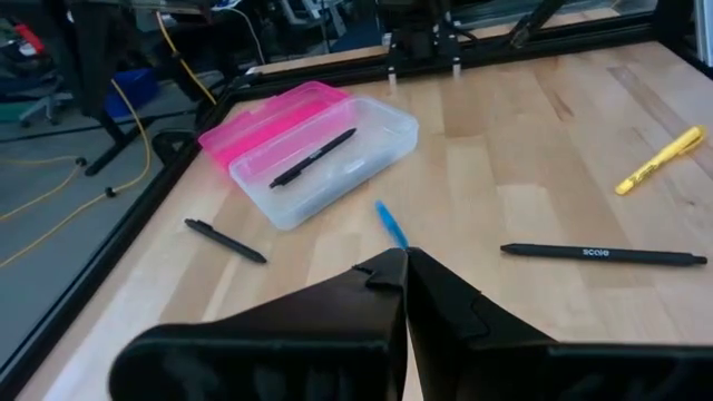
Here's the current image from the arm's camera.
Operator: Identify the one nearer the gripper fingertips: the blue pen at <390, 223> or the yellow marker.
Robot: The blue pen.
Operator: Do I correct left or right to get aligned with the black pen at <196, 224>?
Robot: Left.
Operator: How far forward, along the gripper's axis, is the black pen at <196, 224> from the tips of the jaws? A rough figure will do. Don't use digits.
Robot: Two hundred ninety-five millimetres.
